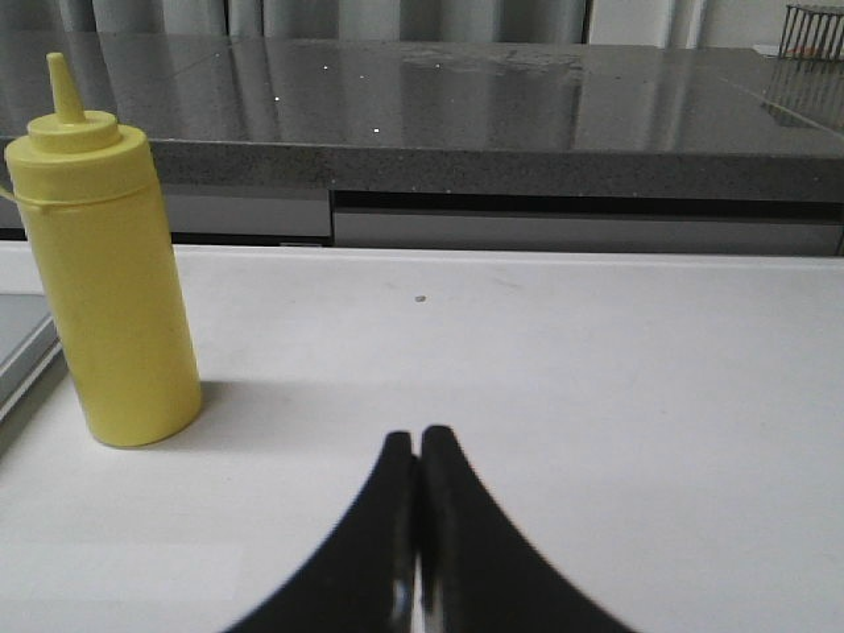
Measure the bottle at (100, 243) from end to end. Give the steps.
Physical size ≈ 19.7 cm
Opposite edges: (50, 53), (153, 440)
Size in pixels = √((153 − 50)² + (440 − 53)²) = 400 px
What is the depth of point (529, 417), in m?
0.383
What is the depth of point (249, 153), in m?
0.543
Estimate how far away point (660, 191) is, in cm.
54.7
